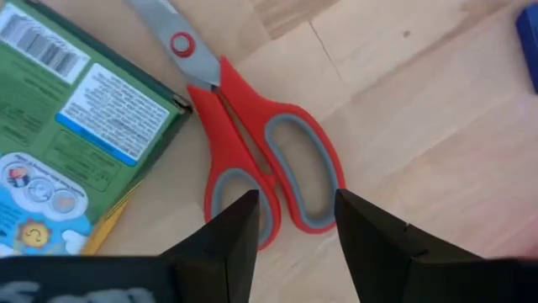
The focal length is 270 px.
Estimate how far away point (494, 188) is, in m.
0.162
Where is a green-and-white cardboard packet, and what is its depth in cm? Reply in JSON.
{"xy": [71, 126], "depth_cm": 10.3}
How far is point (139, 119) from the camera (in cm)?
10.6
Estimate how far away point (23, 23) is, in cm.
9.6
